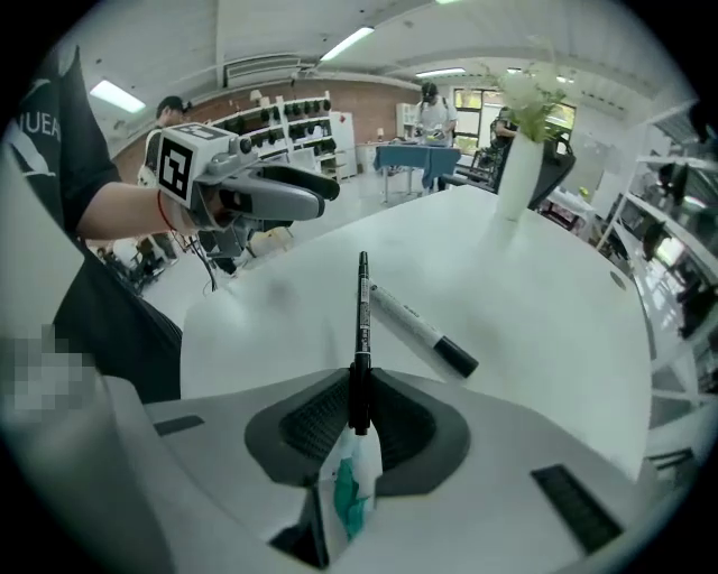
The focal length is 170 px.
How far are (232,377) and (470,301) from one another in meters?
0.265

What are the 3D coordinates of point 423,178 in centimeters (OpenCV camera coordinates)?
(66.9, -114.6, 156.4)

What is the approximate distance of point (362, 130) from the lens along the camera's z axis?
3.294 metres

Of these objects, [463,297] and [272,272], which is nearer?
[463,297]

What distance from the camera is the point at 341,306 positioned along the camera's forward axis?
18.4cm

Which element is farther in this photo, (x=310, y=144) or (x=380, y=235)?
(x=310, y=144)

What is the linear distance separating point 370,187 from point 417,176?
1.013m

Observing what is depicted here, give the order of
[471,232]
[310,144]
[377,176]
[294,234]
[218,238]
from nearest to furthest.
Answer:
[218,238]
[471,232]
[294,234]
[310,144]
[377,176]

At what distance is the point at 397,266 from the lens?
21.9cm

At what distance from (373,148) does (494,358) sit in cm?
429.0

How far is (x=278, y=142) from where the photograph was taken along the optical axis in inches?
96.83

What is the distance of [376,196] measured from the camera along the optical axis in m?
2.562

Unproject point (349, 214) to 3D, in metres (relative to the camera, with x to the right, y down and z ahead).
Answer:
(-0.148, -0.985, 2.211)

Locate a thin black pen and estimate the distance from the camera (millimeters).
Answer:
(362, 320), 120 millimeters

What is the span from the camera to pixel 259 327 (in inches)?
6.84

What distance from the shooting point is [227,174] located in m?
0.128

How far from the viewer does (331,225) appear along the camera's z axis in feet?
6.755

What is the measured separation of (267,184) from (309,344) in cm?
15.7
